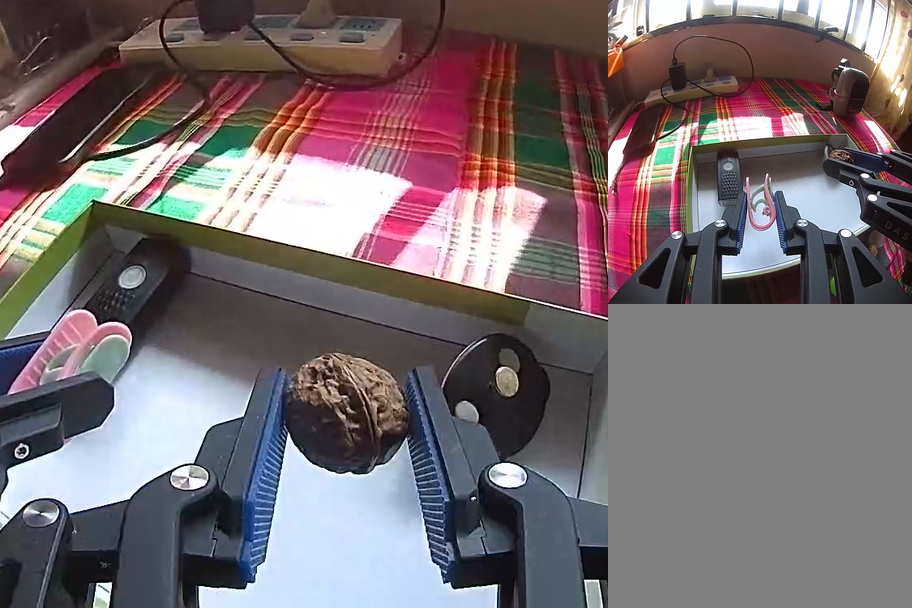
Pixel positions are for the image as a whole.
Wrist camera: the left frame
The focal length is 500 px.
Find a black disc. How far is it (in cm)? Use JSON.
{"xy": [495, 391], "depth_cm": 15.5}
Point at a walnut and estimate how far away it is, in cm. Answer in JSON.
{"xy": [345, 413], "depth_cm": 10.3}
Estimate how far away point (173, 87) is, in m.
0.39
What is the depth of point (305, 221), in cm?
25.3
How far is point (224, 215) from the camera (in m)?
0.26
